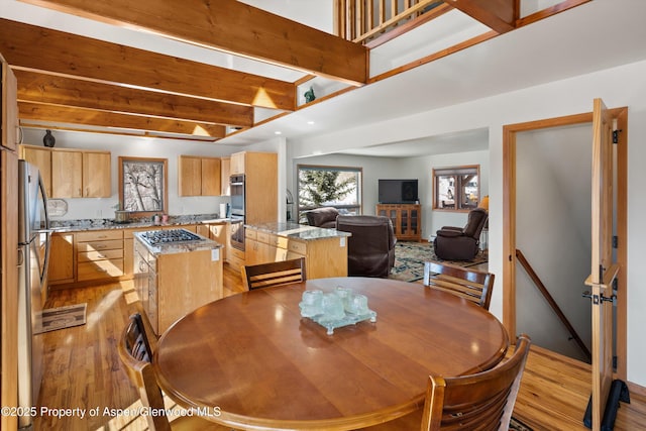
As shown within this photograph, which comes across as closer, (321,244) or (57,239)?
(321,244)

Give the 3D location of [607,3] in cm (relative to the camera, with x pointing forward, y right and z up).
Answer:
(158, 137, 102)

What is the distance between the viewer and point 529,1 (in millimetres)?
1804

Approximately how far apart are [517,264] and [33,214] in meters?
4.24

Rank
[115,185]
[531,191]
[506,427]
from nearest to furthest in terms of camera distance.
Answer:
[506,427], [531,191], [115,185]

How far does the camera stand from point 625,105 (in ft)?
7.67

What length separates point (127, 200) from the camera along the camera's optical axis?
19.4 ft

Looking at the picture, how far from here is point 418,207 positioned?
369 inches

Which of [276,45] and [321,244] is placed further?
[321,244]

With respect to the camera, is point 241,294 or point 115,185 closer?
point 241,294

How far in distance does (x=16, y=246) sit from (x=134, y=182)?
458 centimetres

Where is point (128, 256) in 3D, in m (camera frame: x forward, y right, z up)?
(5.31, -3.14, -0.67)

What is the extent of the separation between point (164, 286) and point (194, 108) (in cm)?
232

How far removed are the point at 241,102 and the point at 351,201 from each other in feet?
21.1

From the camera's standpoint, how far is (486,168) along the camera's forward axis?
8.02m

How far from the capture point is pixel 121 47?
8.93ft

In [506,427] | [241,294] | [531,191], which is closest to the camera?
[506,427]

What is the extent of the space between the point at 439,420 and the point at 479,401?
0.48 ft

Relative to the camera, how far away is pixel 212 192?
21.7 feet

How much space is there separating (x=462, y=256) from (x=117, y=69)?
650 centimetres

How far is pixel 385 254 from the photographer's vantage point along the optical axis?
203 inches

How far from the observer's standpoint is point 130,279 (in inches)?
213

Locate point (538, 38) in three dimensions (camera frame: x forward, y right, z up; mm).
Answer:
(1956, 1283, 1052)
